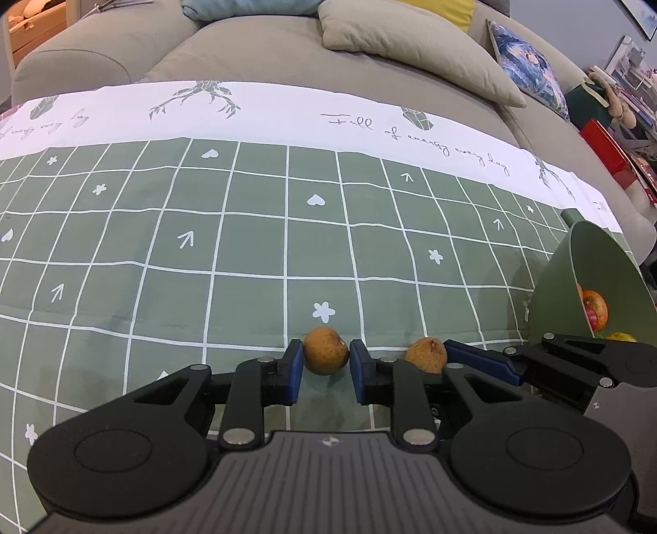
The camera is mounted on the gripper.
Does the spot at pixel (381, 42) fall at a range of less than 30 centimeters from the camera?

No.

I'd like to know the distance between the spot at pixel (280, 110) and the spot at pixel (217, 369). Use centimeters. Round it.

~29 centimeters.

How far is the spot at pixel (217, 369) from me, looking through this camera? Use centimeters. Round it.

~16 centimeters.

